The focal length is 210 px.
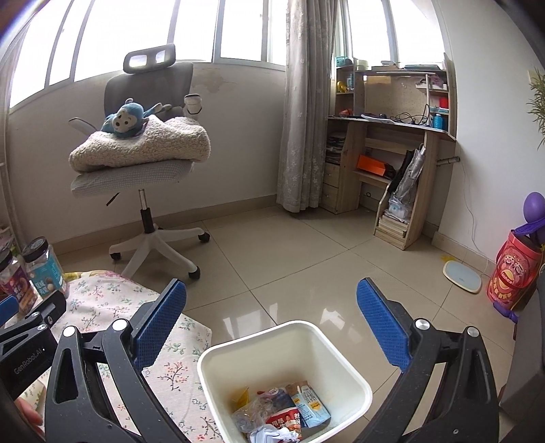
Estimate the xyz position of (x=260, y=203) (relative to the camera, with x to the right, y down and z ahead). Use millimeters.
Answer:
(-89, -146, 1572)

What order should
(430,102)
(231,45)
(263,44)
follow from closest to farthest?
(430,102), (231,45), (263,44)

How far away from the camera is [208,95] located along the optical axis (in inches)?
43.46

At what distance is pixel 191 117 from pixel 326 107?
90.8 centimetres

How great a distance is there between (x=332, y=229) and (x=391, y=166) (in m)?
0.63

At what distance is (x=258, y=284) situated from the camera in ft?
2.76

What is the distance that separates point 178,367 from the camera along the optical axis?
0.25m

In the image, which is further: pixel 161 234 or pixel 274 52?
pixel 274 52

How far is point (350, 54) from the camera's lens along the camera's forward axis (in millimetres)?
1404

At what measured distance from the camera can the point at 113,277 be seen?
1.438ft

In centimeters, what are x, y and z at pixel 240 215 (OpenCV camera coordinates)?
(-22.4, -4.8, 144.6)

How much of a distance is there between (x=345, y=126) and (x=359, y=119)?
0.772 ft

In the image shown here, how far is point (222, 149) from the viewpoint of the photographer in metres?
1.30

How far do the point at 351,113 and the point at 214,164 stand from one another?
114.1 cm

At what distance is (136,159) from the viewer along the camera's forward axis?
1.734 ft

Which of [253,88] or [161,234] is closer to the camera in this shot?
[161,234]

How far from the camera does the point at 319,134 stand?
1.30m
